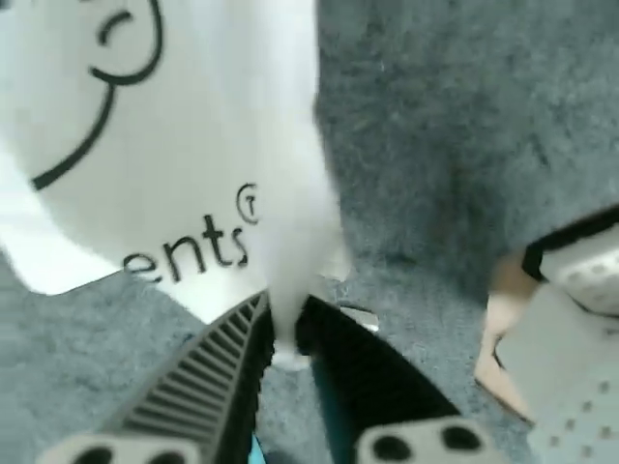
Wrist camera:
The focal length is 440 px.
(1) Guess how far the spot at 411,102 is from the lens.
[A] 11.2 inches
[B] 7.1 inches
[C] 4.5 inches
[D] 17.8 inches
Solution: [B] 7.1 inches
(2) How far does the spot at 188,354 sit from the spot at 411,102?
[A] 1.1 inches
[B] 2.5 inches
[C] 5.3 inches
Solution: [C] 5.3 inches
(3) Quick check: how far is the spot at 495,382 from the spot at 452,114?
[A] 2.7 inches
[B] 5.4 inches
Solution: [B] 5.4 inches
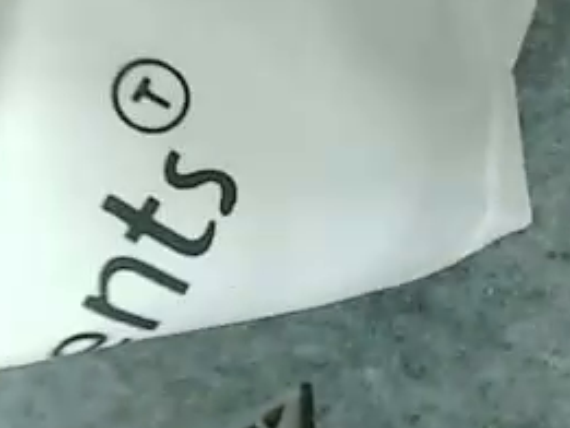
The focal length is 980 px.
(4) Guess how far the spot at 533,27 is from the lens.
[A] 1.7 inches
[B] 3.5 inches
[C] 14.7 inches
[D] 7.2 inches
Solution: [D] 7.2 inches
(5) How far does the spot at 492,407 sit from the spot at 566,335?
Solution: 0.8 inches
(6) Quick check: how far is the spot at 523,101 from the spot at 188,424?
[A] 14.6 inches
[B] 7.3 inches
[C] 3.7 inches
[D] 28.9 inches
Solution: [C] 3.7 inches
